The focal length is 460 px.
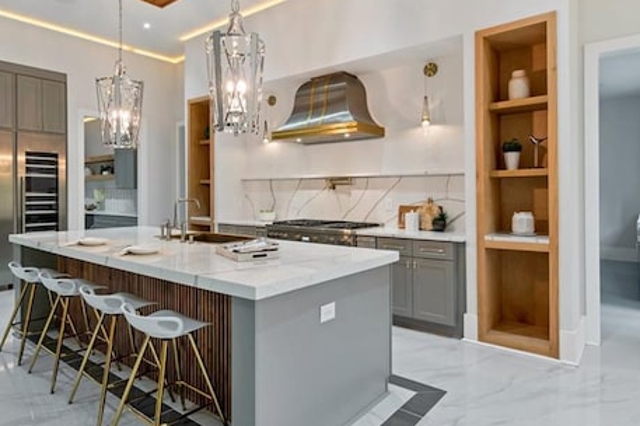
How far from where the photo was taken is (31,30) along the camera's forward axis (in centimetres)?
573

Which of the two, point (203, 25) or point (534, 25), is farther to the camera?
point (203, 25)

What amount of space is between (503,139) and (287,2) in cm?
280

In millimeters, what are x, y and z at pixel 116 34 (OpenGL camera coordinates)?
(-2910, 2556, -6276)

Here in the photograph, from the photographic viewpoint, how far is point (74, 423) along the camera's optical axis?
2.50 metres

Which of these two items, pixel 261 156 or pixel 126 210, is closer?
pixel 261 156

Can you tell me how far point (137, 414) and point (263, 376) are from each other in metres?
0.86

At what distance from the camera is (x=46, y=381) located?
304cm

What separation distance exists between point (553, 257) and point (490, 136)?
1.11m

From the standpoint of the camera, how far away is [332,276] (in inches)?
90.8

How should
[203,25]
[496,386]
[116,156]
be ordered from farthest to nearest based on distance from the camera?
[116,156]
[203,25]
[496,386]

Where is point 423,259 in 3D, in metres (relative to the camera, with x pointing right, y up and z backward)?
(0.91, -0.41, -4.18)

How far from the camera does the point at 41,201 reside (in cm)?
592

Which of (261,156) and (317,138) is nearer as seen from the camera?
(317,138)

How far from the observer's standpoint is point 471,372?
3.37 meters

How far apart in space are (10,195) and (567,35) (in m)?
6.23

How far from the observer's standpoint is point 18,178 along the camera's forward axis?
565 cm

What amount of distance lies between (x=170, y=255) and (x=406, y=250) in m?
2.30

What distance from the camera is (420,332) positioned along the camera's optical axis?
426cm

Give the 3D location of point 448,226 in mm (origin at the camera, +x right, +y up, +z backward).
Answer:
(1274, -126, -4679)

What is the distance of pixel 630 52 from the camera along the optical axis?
147 inches

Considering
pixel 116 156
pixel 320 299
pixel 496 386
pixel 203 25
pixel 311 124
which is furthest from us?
pixel 116 156

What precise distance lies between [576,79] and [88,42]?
617cm
